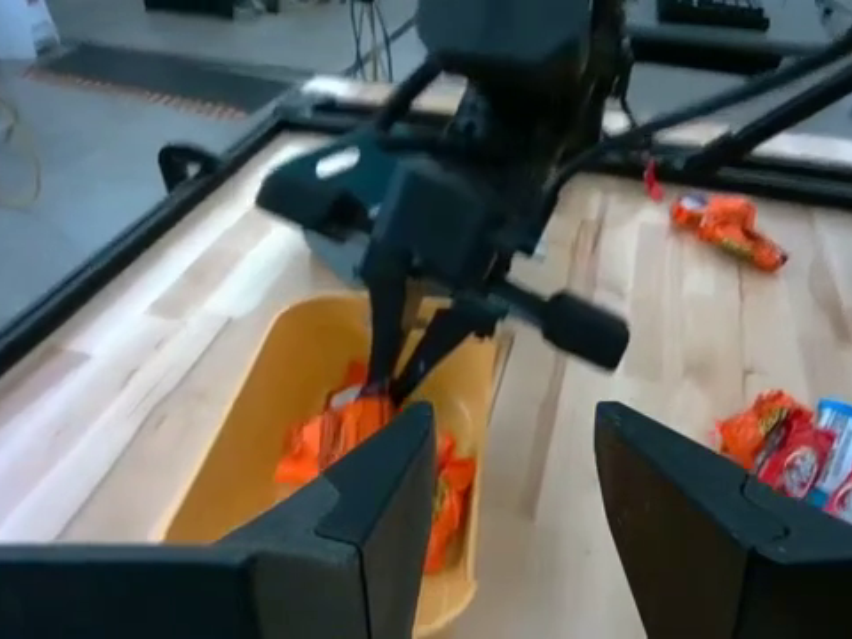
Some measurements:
Question: Which direction and how far sideways to align the fingertips with the yellow bin at pixel 315,339?
[A] left 11.1 centimetres
[B] right 11.1 centimetres
Answer: [A]

Question: tell me up or down in the wrist image to point at the red wrapper at pixel 792,464
[A] up
[B] down
Answer: [B]

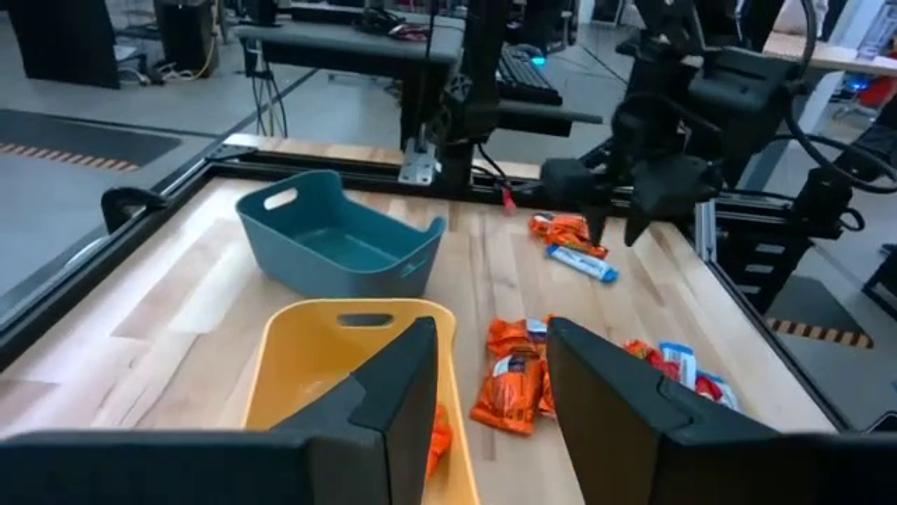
Question: Which direction and how far sideways to align the fingertips with the orange bin at pixel 316,349?
[A] left 12.4 centimetres
[B] right 12.4 centimetres
Answer: [A]

Question: tell me up or down in the wrist image to point at the orange bin at pixel 316,349
[A] down
[B] up
Answer: [A]

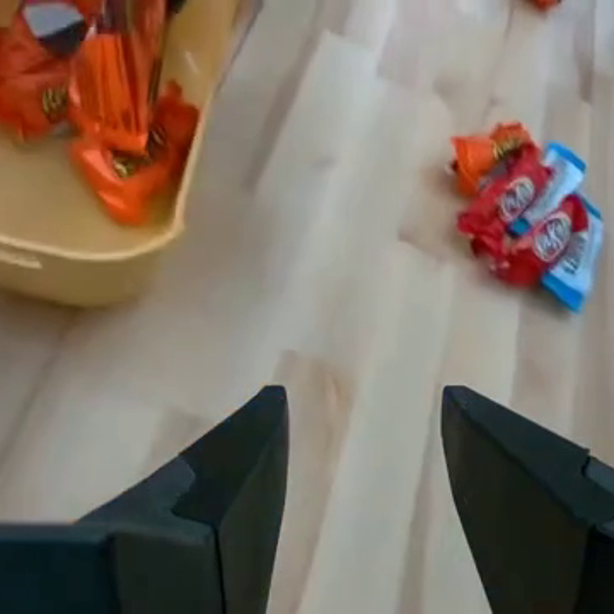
Question: Which direction and how far sideways to align the fingertips with the packet at pixel 568,280?
[A] right 14.7 centimetres
[B] left 14.7 centimetres
Answer: [A]

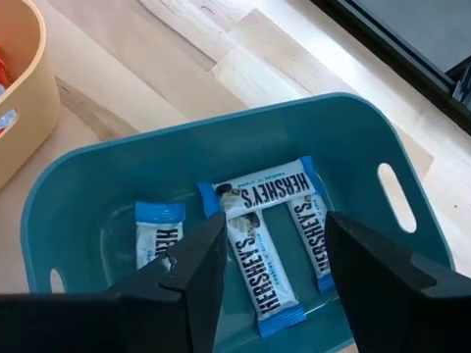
Question: Which direction and how far sideways to align the fingertips with the teal bin at pixel 150,166?
[A] right 7.0 centimetres
[B] left 7.0 centimetres
Answer: [B]

